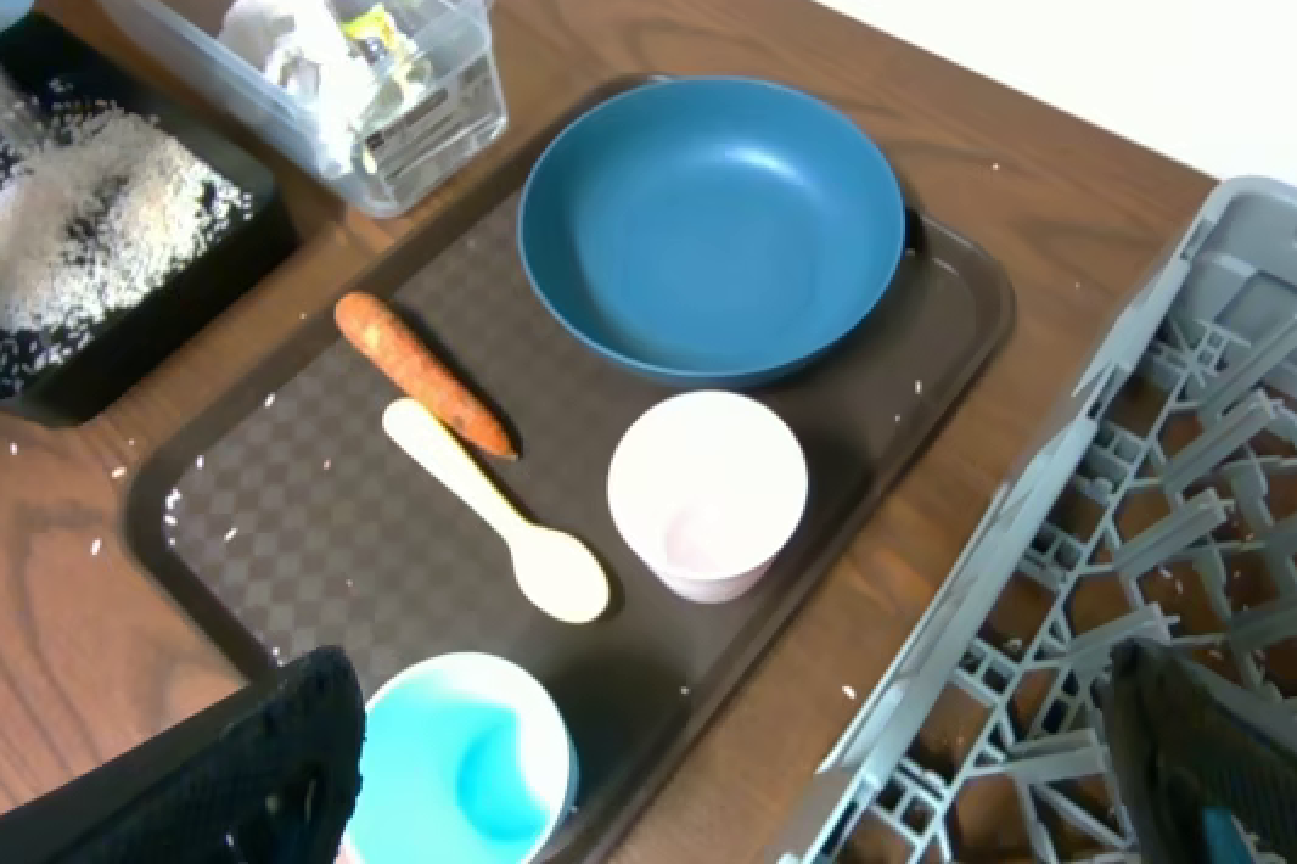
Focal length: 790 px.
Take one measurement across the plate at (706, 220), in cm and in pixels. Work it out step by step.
Physical span ≈ 20.1 cm
Edge pixels: (517, 232), (906, 232)
Span in the image = 906 - 517 = 389 px
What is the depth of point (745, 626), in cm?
36.1
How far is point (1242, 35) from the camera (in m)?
0.42
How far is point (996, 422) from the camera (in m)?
0.41
